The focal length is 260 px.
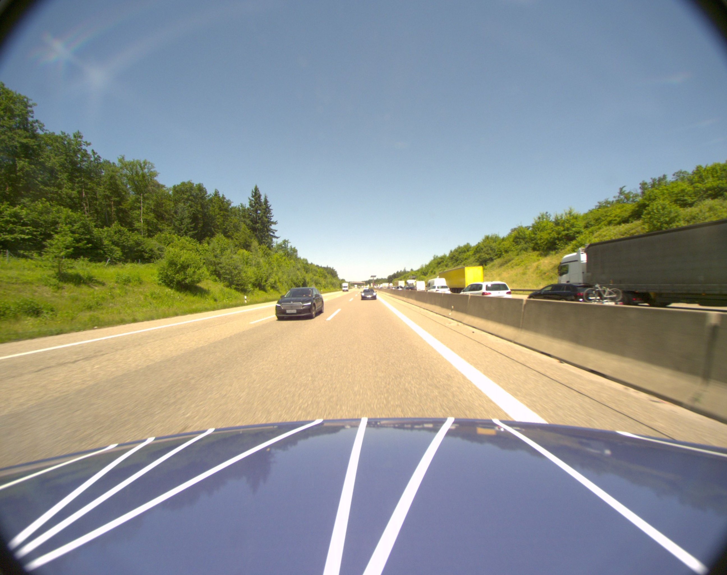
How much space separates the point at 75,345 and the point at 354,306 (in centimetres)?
1530

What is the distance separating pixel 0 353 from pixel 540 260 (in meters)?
58.5

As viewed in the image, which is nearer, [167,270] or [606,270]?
[606,270]

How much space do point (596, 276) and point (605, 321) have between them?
53.2ft

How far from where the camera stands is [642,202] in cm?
3456

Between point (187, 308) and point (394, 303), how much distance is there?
18170mm

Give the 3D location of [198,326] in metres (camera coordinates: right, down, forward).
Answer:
(-7.90, 1.73, 12.12)

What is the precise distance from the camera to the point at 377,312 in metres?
15.9

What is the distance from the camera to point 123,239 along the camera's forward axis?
1128 inches

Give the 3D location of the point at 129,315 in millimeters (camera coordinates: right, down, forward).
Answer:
(-15104, 1634, 16351)

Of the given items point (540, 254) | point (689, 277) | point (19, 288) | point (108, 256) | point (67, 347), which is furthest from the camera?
point (540, 254)

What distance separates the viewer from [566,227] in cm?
4526

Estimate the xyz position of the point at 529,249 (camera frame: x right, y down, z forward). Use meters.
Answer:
(35.23, -8.73, 54.55)

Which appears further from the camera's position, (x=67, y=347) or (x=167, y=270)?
(x=167, y=270)

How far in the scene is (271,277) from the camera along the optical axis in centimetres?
4870

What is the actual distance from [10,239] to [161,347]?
2523 cm

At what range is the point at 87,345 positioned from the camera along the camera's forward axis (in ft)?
28.2

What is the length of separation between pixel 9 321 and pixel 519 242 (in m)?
74.7

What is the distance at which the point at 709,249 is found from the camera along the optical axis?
10830 millimetres

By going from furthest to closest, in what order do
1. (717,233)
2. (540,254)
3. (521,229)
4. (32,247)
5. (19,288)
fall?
(521,229)
(540,254)
(32,247)
(19,288)
(717,233)

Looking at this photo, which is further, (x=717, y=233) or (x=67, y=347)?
(x=717, y=233)

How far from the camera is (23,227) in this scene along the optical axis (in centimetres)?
2138

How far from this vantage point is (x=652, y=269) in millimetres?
13038
